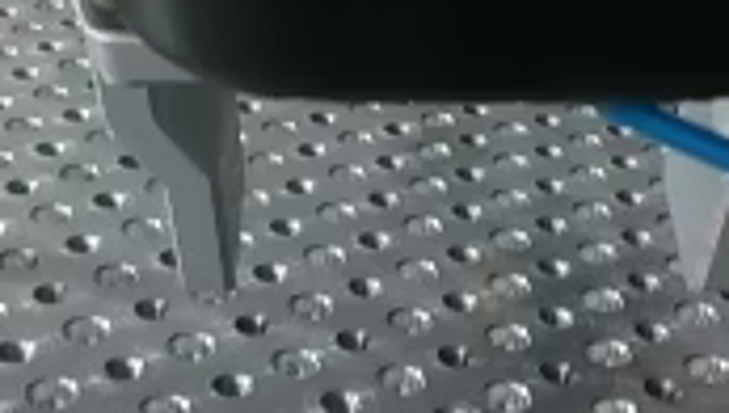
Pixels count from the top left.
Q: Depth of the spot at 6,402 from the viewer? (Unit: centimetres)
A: 22.1 centimeters
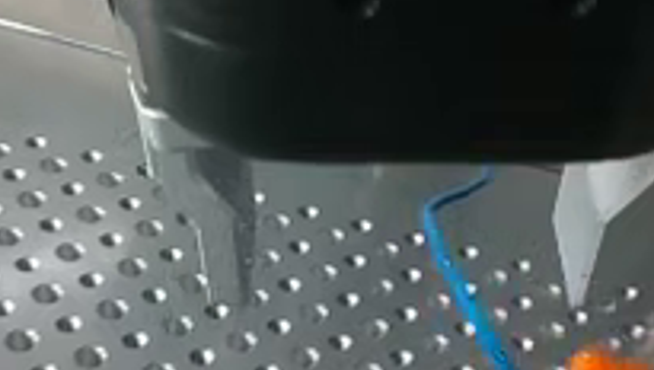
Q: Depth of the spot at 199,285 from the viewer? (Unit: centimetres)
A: 31.2 centimeters
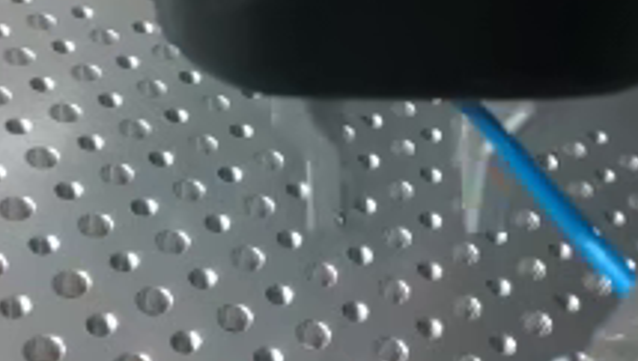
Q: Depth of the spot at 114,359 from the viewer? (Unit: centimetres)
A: 20.9 centimeters
